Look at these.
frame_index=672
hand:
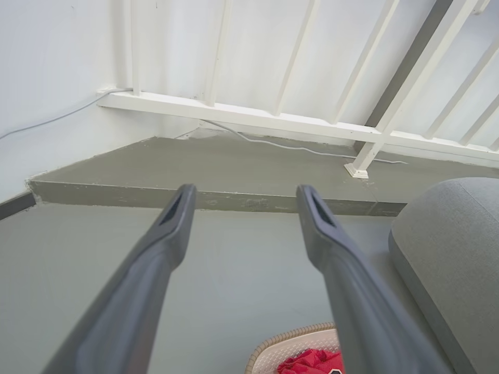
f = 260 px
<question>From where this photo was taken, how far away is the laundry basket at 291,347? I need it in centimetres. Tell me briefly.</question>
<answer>Depth: 44.7cm.</answer>
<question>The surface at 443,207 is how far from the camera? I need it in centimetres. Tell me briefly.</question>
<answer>It's about 58.7cm away.</answer>
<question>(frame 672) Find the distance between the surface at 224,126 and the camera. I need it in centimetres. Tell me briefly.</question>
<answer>Somewhere near 91.0cm.</answer>
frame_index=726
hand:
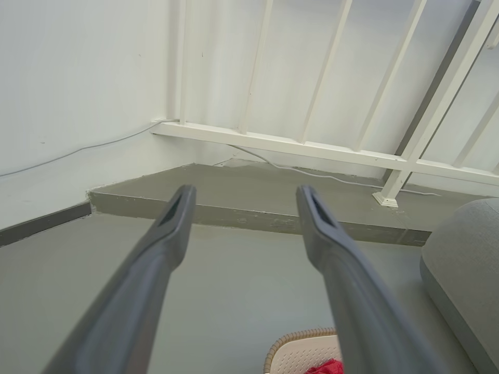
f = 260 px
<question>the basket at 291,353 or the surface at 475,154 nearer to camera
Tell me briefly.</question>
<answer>The basket at 291,353, I think.</answer>
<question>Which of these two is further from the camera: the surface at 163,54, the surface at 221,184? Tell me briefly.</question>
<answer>Looks like the surface at 221,184.</answer>
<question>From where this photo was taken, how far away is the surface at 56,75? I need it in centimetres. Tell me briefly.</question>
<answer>I'd say 49.6cm.</answer>
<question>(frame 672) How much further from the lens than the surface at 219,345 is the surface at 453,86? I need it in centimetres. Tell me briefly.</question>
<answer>Around 35.4cm, I think.</answer>
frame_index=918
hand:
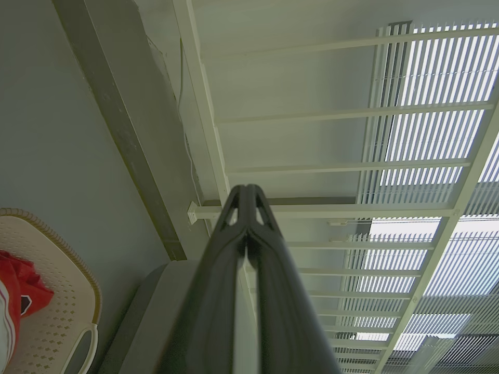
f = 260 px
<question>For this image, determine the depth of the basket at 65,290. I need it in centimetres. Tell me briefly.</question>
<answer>The depth is 44.1cm.</answer>
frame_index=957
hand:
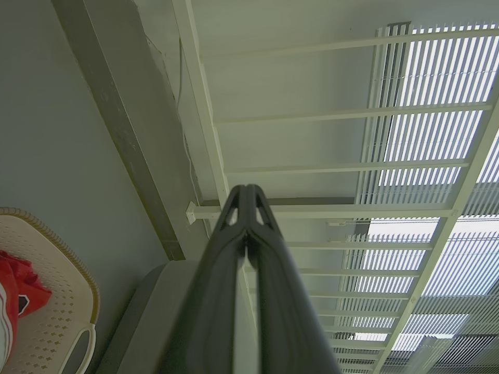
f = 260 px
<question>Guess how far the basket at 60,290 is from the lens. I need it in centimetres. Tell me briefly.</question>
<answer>About 43.9cm.</answer>
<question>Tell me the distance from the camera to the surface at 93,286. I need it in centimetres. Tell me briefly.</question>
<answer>Looks like 45.0cm.</answer>
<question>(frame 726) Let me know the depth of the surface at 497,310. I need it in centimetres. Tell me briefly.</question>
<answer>I'd say 49.1cm.</answer>
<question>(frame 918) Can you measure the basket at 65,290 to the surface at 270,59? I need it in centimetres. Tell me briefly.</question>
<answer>87.4cm</answer>
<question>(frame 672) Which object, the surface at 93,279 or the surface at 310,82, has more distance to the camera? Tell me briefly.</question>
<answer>The surface at 310,82.</answer>
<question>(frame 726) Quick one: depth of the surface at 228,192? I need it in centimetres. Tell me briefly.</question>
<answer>Depth: 83.2cm.</answer>
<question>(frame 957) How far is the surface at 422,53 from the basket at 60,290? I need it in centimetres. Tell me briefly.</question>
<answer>Just about 110.3cm.</answer>
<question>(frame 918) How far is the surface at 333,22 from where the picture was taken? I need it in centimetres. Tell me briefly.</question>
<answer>It's about 78.9cm away.</answer>
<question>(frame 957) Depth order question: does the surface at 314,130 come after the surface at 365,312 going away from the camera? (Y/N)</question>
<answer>N</answer>
